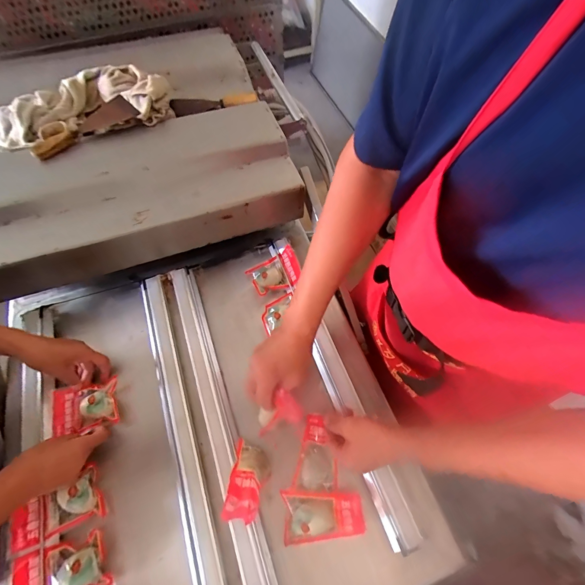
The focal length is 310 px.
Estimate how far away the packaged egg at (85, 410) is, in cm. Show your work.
Edge pixels: (52, 406), (118, 406)
Actual size ~ 12.1 cm
Apparent size = 118 - 52 = 66 px
Depth = focal length * actual size / apparent size = 310 * 12.1 / 66 = 56.8 cm
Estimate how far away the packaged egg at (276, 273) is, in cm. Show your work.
Edge pixels: (255, 289), (298, 261)
Actual size ~ 11.4 cm
Apparent size = sqrt((298 - 255)**2 + (289 - 261)**2) = 51 px
Depth = focal length * actual size / apparent size = 310 * 11.4 / 51 = 69.3 cm
